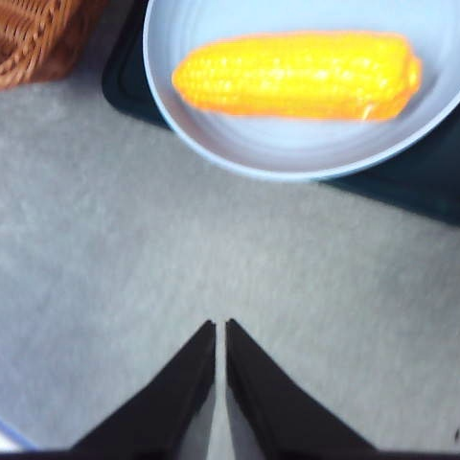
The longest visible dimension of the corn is 13.3 centimetres.
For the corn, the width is 4.3 centimetres.
